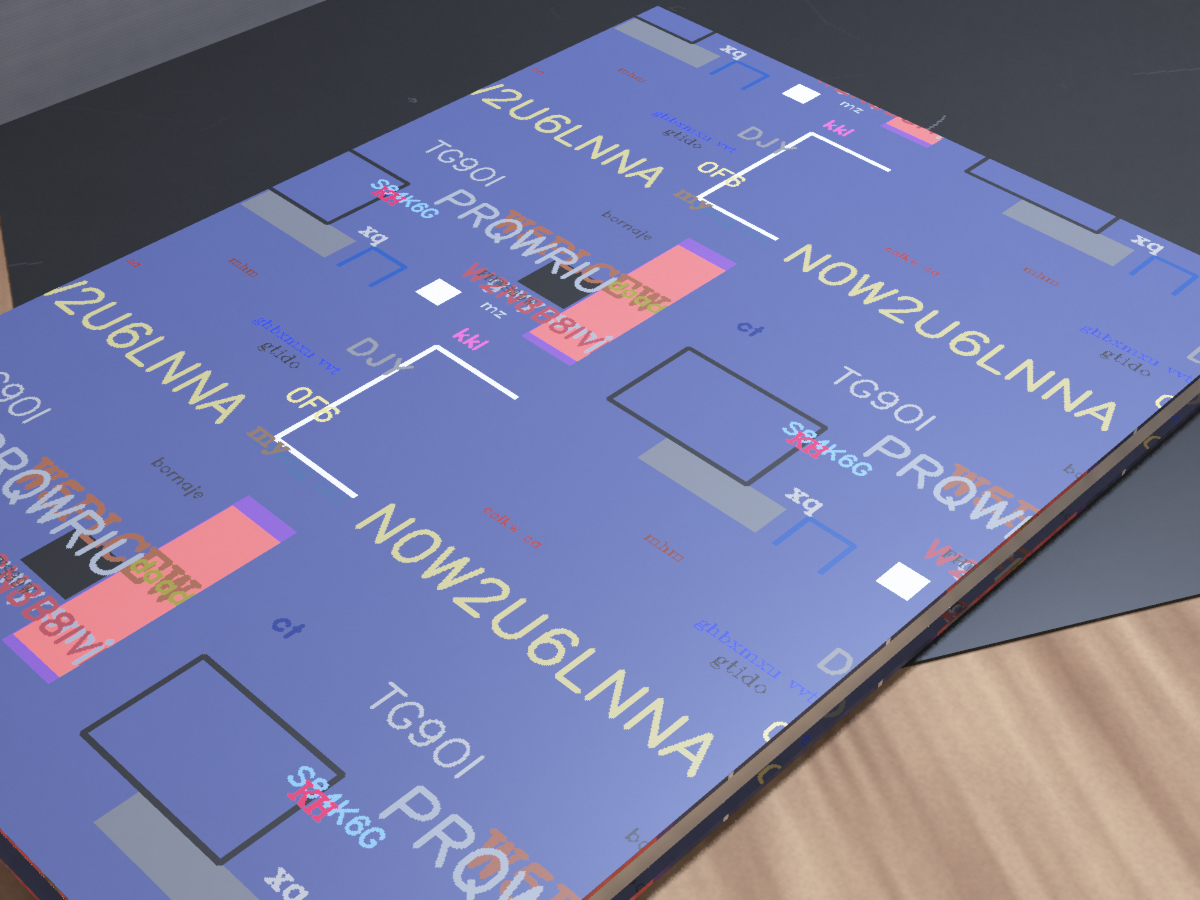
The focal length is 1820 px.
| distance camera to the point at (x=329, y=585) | 236mm |
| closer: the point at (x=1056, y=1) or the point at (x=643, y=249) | the point at (x=643, y=249) |
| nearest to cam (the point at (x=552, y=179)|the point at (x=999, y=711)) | the point at (x=999, y=711) |
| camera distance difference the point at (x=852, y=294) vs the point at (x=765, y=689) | 65mm |
